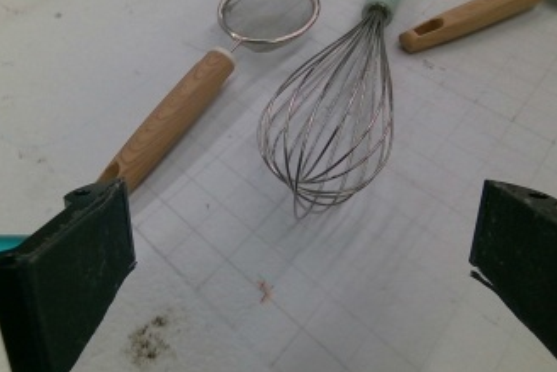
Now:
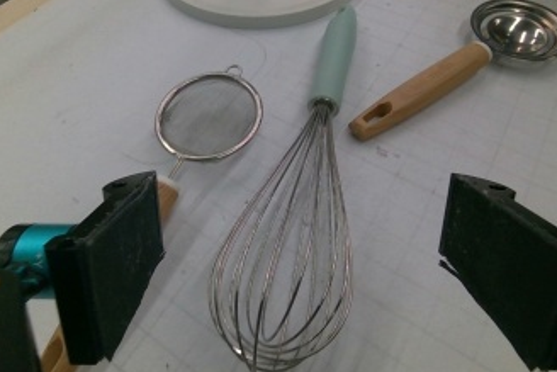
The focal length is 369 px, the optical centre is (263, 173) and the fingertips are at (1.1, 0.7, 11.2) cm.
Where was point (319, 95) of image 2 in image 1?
[376, 0]
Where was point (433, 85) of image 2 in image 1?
[488, 8]
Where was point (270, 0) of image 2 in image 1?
out of view
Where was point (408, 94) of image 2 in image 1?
[462, 13]
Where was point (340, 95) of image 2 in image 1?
[394, 9]
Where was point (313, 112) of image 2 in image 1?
[366, 19]
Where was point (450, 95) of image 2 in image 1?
[503, 26]
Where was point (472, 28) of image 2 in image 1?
out of view
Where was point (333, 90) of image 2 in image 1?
[389, 0]
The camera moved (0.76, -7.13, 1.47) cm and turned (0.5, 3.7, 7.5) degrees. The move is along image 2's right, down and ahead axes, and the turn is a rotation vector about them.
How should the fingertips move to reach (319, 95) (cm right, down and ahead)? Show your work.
Same point in image 1: (376, 0)
Lens distortion: small
Without the rotation = (376, 0) rotated by (-0.5, -3.7, -7.5) degrees = (327, -5)
Disparity in y = -5 - 95 = -100 px
Pixels from centre = -5 - 173 = -178 px
Depth = (focal length · move down - pixels from centre · move ahead) / disparity = (369 · (-7.13) - (-178) · 1.47) / (-100) = (-2630.97 - (-261.66)) / (-100) = -2369.31 / (-100) = 23.7 cm
Right of the camera = (x - centre x) · depth / focal length = (319 - 263) · 23.7 / 369 = 3.6 cm
Down from the camera = (y - centre y) · depth / focal length = (95 - 173) · 23.7 / 369 = -5.0 cm
From the fingertips = (right, down, depth) - fingertips = (3.6, -5.0, 23.7) - (1.1, 0.7, 11.2) = (2.5, -5.7, 12.5) cm
If I closed now, would that point be between the fingertips? no
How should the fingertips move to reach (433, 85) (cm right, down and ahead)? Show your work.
Same point in image 1: (488, 8)
Lens distortion: small
Without the rotation = (488, 8) rotated by (-0.5, -3.7, -7.5) degrees = (434, -8)
Disparity in y = -8 - 85 = -93 px
Pixels from centre = -8 - 173 = -181 px
Depth = (focal length · move down - pixels from centre · move ahead) / disparity = (369 · (-7.13) - (-181) · 1.47) / (-93) = (-2630.97 - (-266.07)) / (-93) = -2364.9 / (-93) = 25.4 cm
Right of the camera = (x - centre x) · depth / focal length = (433 - 263) · 25.4 / 369 = 11.7 cm
Down from the camera = (y - centre y) · depth / focal length = (85 - 173) · 25.4 / 369 = -6.1 cm
From the fingertips = (right, down, depth) - fingertips = (11.7, -6.1, 25.4) - (1.1, 0.7, 11.2) = (10.6, -6.8, 14.2) cm
If I closed now, would that point be between the fingertips? no
